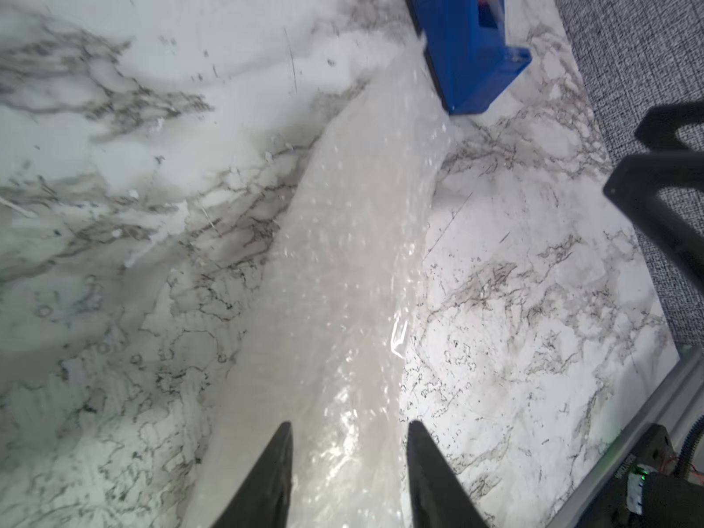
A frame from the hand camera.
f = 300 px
Next, the distance between the spot at <18, 501> and the spot at <118, 172>. [mm] 149 mm
How much distance separates the camera from the spot at <118, 172> (mm)? 160 mm
How far do you reckon the spot at <14, 453> is from the spot at <573, 196> (mm)? 524 mm
What's the distance from my viewpoint to the spot at <539, 284> (mm)? 318 mm
What's the spatial distance between the spot at <410, 425> and the spot at <539, 284> (mm)? 289 mm
Depth of the spot at <656, 303> from the viewer (mm)? 442 mm
